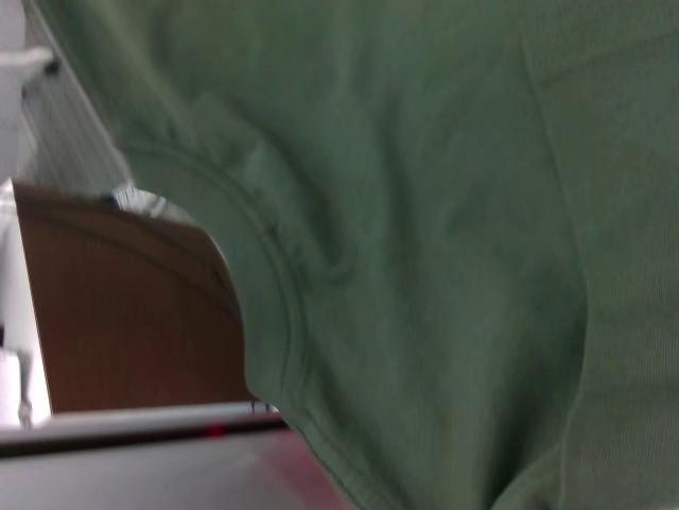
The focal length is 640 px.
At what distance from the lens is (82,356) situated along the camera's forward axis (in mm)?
773

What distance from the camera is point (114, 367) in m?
0.791

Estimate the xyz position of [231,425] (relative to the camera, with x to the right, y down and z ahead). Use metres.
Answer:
(-0.148, 0.219, 0.835)

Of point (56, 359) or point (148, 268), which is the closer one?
point (56, 359)

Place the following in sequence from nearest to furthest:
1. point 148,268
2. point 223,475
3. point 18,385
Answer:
point 223,475 → point 18,385 → point 148,268

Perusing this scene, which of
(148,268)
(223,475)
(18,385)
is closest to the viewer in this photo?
(223,475)

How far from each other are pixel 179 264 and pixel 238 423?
25.6 centimetres

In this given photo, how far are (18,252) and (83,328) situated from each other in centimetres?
13.1

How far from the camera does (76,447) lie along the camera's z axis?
0.682 meters

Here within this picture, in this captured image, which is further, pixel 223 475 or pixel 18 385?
pixel 18 385

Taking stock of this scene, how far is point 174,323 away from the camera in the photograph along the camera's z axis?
88.6cm

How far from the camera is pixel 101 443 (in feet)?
2.317

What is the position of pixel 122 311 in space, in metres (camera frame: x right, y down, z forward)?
(-0.292, 0.073, 0.844)

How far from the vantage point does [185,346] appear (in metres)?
0.873

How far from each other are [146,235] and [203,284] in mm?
108

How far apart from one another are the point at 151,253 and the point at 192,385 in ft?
0.688

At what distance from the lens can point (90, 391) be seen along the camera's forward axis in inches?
29.74

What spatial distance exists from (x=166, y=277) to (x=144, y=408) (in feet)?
0.679

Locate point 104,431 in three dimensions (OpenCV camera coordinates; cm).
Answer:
(-27.3, 19.8, 73.3)

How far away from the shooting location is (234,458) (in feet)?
2.350

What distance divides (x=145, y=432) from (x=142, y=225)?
0.328 meters

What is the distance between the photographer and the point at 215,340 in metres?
0.912
